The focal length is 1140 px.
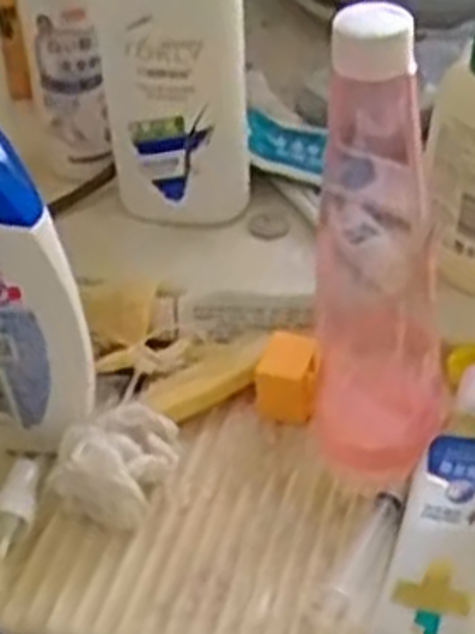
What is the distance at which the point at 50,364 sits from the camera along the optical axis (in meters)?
0.540

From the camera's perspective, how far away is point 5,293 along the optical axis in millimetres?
512

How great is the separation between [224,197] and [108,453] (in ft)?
0.676

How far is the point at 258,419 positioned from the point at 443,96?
0.187m

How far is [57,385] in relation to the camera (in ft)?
1.799

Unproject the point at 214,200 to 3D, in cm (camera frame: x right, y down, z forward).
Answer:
(-1.2, -6.5, 67.2)

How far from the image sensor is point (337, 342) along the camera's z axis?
59.9 cm

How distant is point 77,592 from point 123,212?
26.4 centimetres

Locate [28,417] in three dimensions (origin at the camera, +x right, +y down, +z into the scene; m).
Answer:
(-0.100, 0.049, 0.555)

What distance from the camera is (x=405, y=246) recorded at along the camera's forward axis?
0.598 metres

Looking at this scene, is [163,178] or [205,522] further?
[163,178]

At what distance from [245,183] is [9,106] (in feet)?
0.467

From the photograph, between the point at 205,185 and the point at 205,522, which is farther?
the point at 205,185

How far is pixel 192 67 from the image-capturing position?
2.010 ft

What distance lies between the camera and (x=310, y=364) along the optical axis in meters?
0.549

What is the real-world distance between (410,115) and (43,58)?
0.892 ft

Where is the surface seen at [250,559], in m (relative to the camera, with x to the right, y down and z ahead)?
(0.005, 0.110, 0.510)

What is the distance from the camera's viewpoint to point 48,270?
507 mm

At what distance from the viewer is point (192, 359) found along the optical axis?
0.610 meters

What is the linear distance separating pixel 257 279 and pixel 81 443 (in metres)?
0.170
